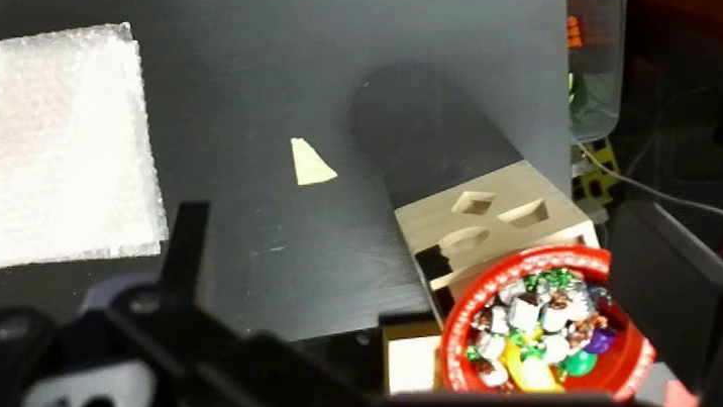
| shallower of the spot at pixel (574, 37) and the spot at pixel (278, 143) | the spot at pixel (278, 143) |
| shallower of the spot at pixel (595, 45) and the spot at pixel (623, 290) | the spot at pixel (623, 290) |
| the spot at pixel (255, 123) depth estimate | 27.4 in |
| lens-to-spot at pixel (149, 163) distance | 26.9 in |
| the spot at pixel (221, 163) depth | 27.7 in |
